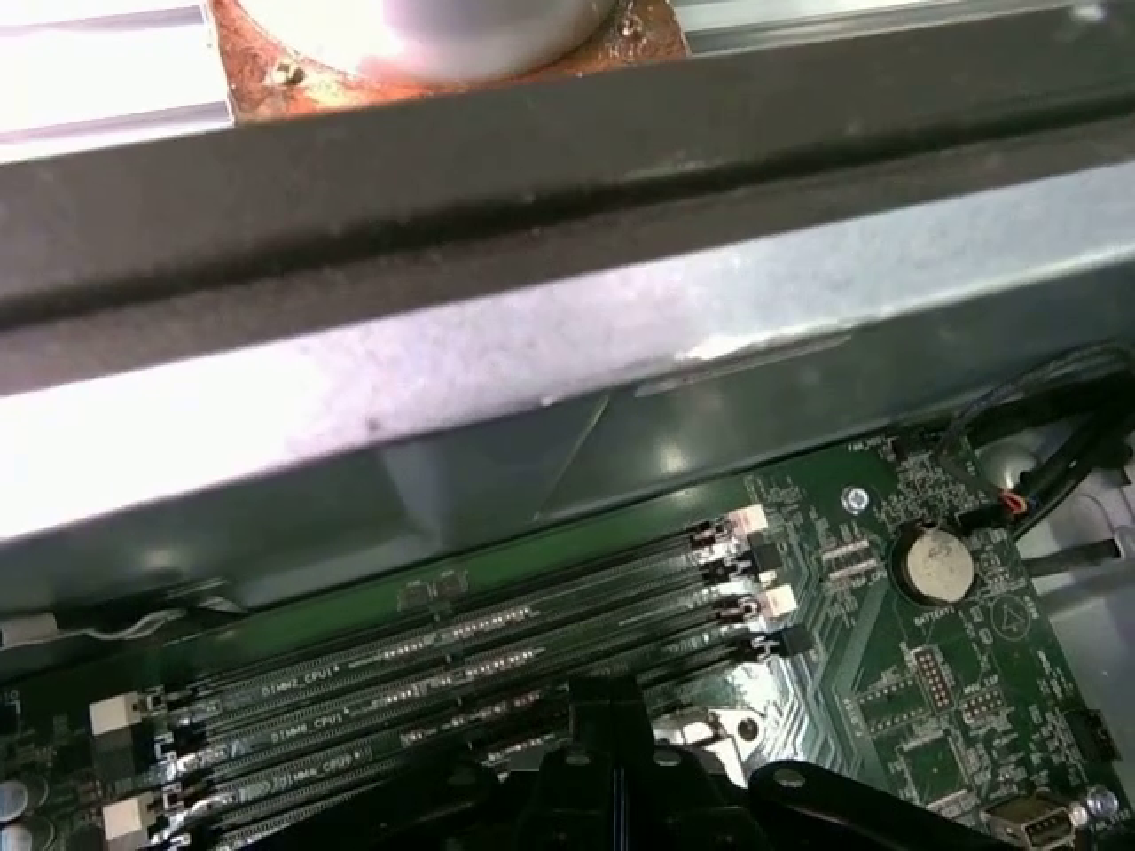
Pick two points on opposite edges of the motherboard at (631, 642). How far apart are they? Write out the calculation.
True size ≈ 24.1 cm
Endpoints: (135, 642), (1057, 642)
Apparent size = 1057 - 135 = 922 px
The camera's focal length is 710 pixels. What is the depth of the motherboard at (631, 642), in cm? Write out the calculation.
Distance from the camera = focal length · true size / apparent size = 710 · 24.1 / 922 = 18.6 cm
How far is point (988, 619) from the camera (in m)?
0.195
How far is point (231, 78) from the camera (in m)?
0.221
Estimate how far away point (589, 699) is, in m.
0.136
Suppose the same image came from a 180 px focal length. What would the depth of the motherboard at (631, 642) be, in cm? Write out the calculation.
Distance from the camera = focal length · true size / apparent size = 180 · 24.1 / 922 = 4.7 cm
